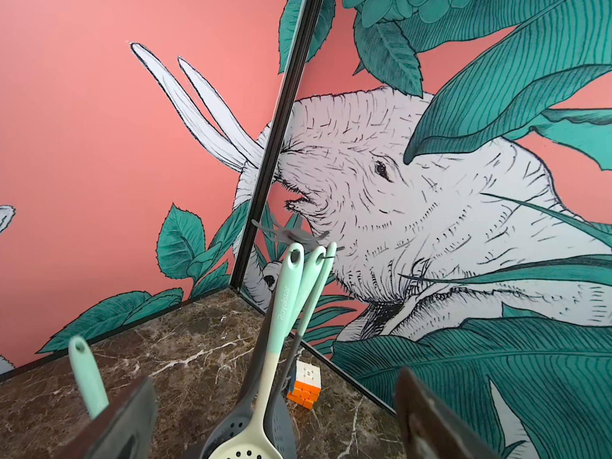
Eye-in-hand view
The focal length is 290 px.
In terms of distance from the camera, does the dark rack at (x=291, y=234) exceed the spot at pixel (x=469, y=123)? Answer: no
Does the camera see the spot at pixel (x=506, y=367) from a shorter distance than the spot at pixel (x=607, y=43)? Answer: no
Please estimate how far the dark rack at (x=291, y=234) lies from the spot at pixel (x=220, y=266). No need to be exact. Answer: 0.66m
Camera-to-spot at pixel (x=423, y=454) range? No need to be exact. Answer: 0.09m
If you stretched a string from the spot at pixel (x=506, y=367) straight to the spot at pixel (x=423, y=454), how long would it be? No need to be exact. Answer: 0.73m
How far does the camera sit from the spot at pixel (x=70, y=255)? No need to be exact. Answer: 0.50m
